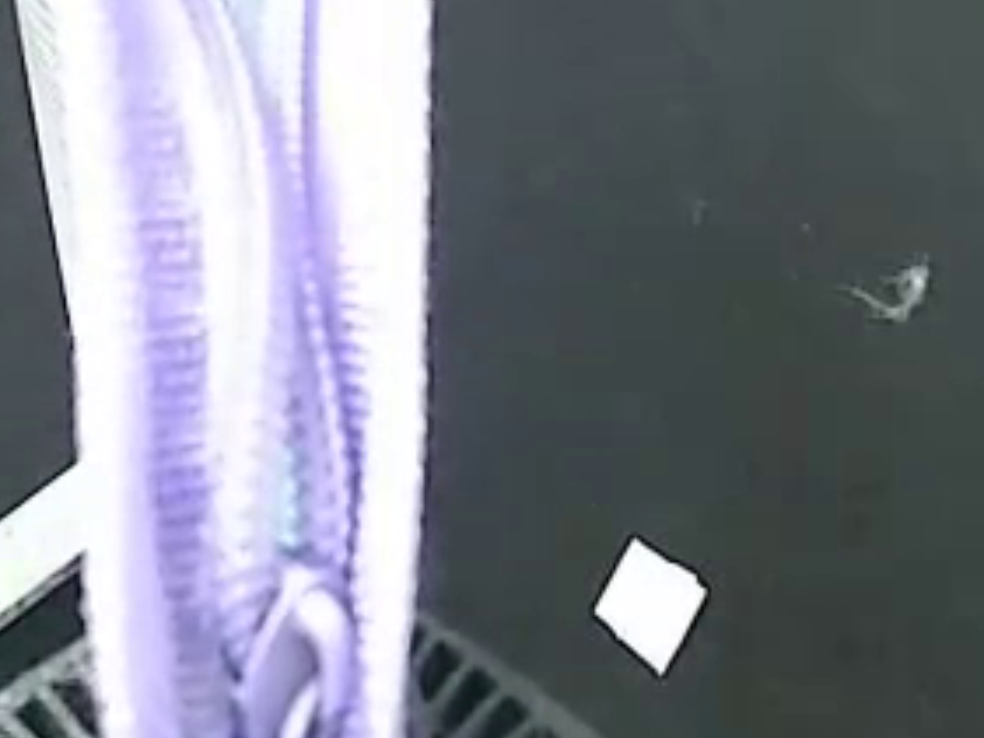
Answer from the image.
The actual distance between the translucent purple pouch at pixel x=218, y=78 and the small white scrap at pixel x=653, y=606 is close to 269 millimetres.
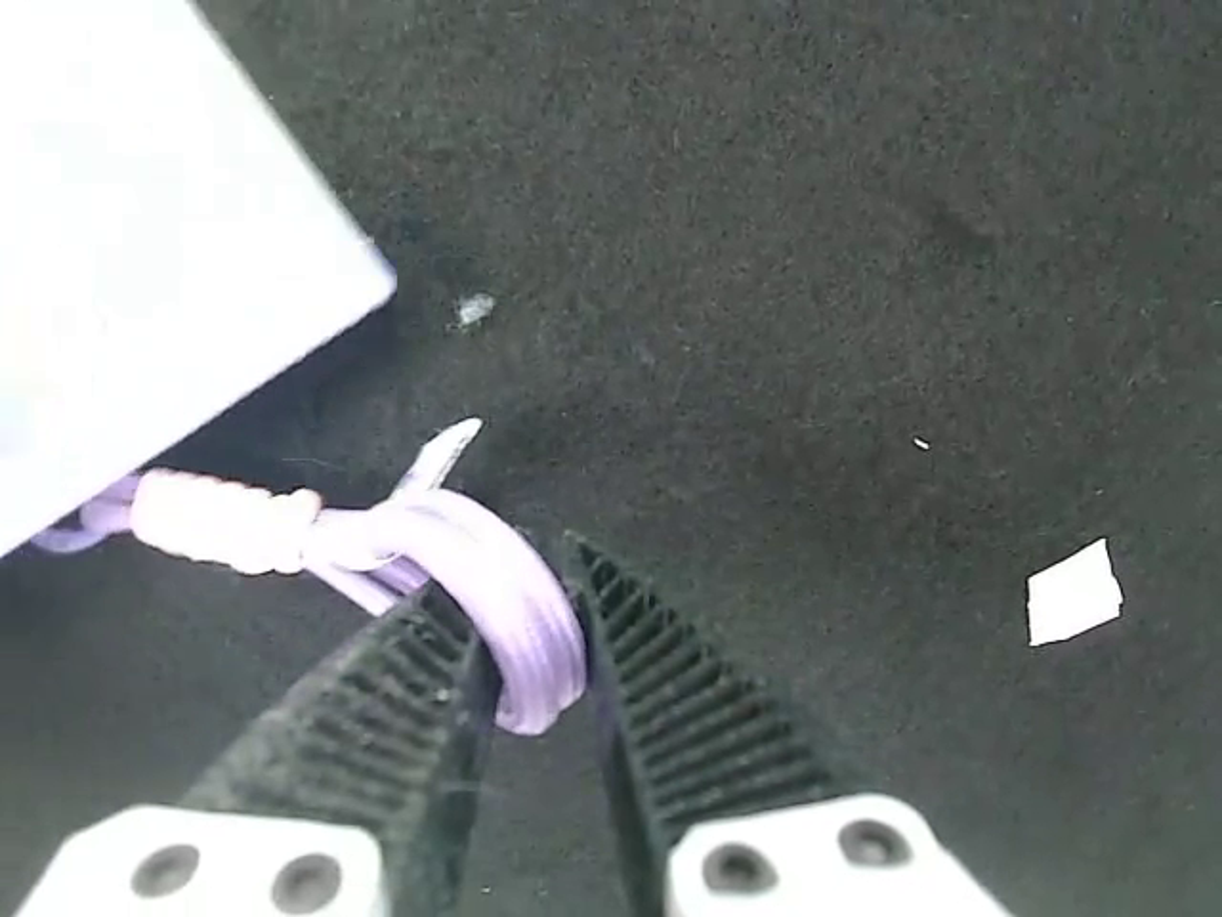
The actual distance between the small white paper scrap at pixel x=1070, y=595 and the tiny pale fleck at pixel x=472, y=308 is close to 162 millimetres.
